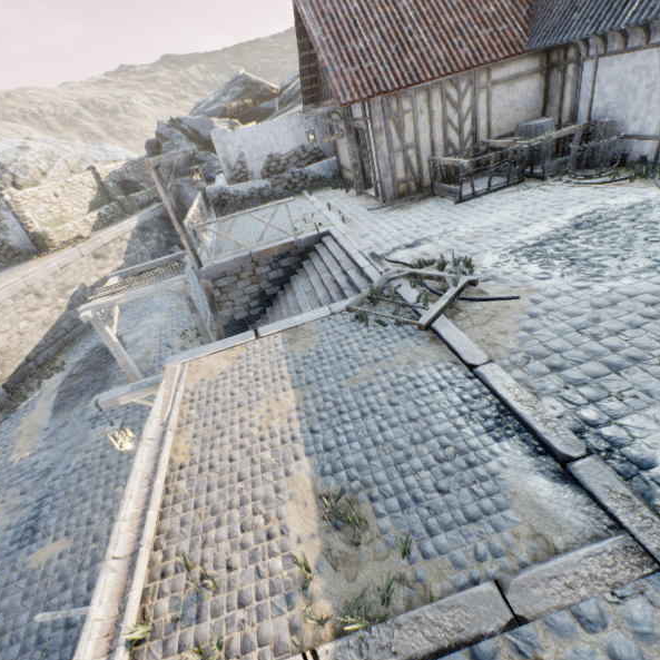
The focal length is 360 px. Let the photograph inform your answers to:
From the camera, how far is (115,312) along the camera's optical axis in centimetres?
1173

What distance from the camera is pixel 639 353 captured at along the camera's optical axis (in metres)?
4.06

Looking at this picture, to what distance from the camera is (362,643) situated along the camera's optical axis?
252 cm

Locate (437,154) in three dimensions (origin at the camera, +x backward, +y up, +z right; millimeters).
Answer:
(-10561, 5263, 3213)

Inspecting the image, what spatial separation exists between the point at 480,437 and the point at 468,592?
141 centimetres

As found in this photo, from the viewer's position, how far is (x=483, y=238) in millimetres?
7430

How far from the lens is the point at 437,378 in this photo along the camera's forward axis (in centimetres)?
448

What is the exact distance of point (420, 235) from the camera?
8378mm

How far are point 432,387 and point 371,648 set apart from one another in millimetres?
2573

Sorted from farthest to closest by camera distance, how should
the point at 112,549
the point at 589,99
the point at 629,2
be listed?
1. the point at 589,99
2. the point at 629,2
3. the point at 112,549

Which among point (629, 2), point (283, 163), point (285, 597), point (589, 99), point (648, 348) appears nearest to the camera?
point (285, 597)

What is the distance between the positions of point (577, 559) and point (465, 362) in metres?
2.23

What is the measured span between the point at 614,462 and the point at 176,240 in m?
24.0

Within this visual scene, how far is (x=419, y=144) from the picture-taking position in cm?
1029

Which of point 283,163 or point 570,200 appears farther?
point 283,163

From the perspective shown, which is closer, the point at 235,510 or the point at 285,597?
the point at 285,597

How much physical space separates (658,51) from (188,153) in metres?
11.0

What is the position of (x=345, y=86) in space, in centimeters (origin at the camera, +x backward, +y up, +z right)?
(-936, 653, 41)

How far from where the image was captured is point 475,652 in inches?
93.4

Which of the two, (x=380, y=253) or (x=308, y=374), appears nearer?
(x=308, y=374)

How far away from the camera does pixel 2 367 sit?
44.9 feet

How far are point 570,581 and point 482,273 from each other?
4737 millimetres

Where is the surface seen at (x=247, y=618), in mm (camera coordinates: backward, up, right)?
(-2834, -2248, -647)
